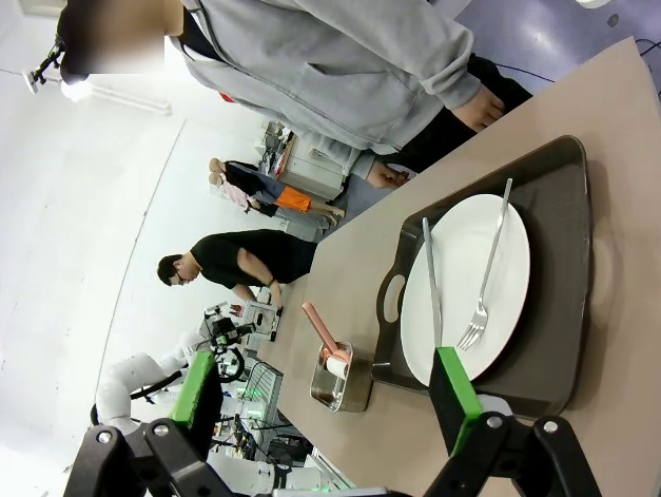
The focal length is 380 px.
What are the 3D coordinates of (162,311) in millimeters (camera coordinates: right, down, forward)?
(-2118, 791, 4485)

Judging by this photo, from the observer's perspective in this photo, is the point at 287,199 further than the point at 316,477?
Yes

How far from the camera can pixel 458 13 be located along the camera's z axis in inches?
105.84

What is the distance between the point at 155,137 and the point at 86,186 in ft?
3.743

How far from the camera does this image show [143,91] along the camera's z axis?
14.608ft

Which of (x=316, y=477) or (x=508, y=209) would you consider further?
(x=316, y=477)

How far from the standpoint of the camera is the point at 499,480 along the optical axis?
1.037ft

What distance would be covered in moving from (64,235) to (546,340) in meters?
5.252

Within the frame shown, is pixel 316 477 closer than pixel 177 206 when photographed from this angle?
Yes

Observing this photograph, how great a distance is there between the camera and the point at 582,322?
0.920 ft

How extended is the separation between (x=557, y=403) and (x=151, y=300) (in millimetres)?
4858

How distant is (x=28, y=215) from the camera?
3935mm

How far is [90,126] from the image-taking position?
4.362 m

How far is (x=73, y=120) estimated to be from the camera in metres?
4.278

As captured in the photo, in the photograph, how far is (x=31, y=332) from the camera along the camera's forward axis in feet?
12.398

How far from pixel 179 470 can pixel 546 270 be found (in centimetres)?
39.3

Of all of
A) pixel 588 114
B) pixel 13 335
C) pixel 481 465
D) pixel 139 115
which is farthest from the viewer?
pixel 139 115

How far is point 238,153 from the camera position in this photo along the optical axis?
5120 mm

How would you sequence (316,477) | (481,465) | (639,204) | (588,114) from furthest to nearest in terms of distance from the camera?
(316,477) > (588,114) > (639,204) > (481,465)

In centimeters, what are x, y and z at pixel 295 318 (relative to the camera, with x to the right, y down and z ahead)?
(-20.6, 41.1, 224.0)

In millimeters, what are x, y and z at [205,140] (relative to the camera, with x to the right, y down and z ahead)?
(-1724, -1481, 4947)

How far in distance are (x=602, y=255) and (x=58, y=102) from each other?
6048mm

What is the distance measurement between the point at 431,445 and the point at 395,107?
1.866 feet
